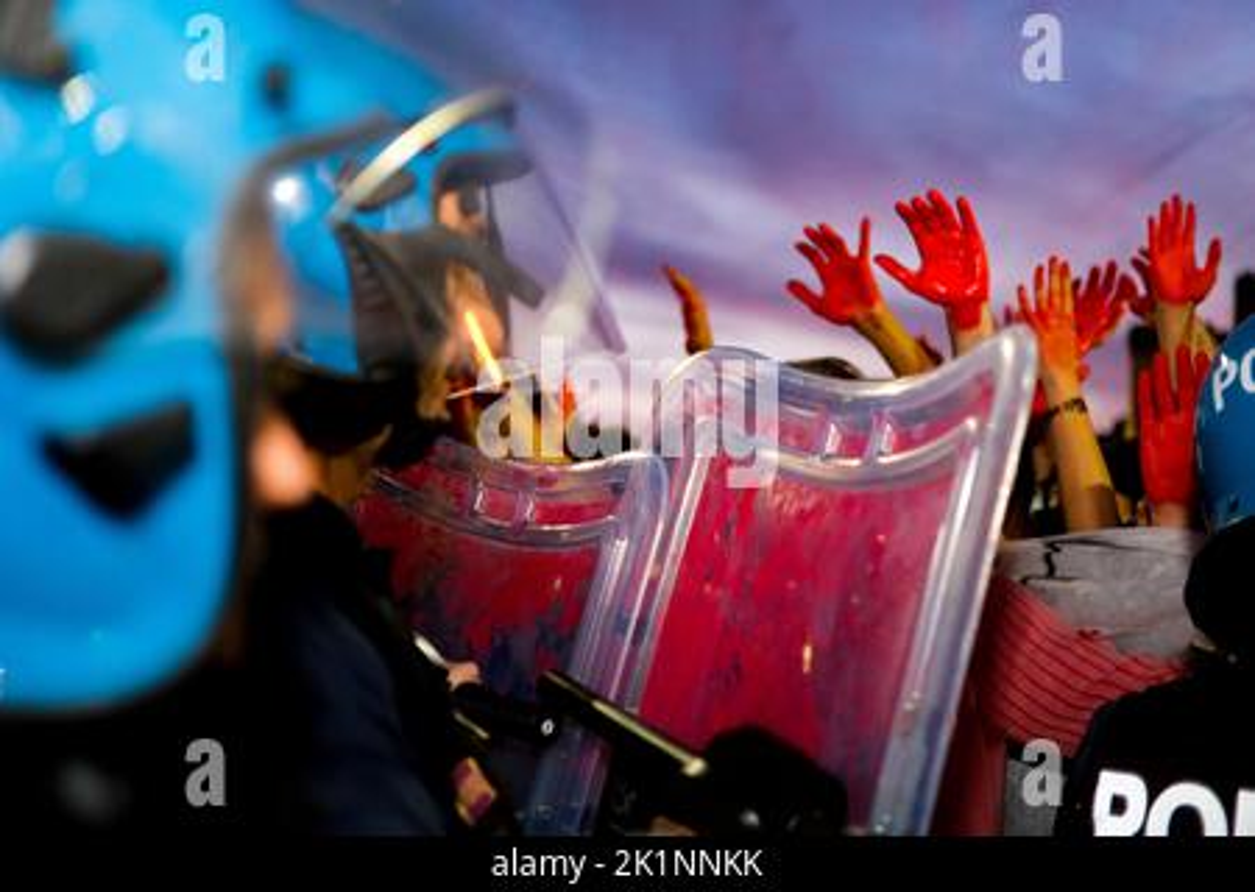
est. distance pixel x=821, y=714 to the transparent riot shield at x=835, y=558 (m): 0.2
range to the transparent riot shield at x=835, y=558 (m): 2.4
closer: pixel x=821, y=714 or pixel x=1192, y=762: pixel x=821, y=714
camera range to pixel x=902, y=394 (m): 2.4
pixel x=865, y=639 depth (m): 2.4
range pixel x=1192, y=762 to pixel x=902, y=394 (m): 0.8
